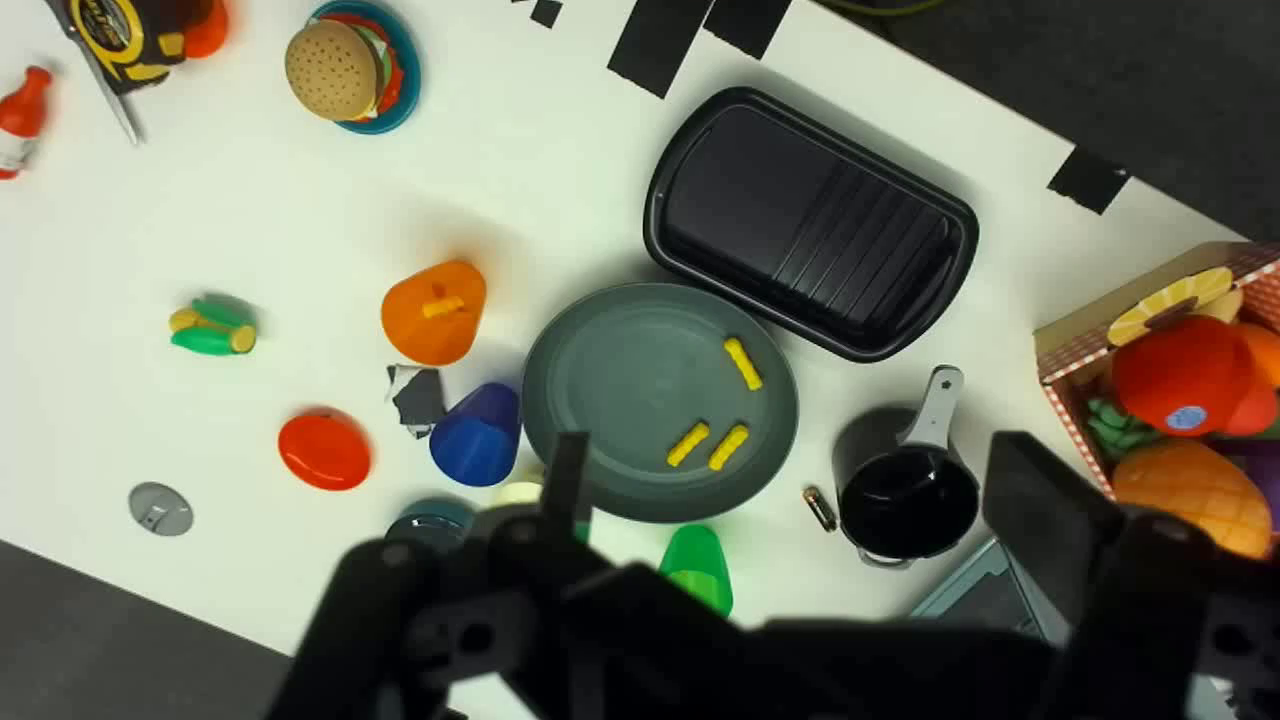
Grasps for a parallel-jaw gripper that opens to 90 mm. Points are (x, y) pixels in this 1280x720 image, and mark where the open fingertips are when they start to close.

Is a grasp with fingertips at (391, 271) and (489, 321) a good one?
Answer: No

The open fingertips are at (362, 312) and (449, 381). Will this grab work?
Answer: No

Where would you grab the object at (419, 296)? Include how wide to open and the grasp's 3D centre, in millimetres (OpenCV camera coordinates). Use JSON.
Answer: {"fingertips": [[385, 283], [474, 354]], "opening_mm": 90, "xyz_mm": [-174, -34, 599]}

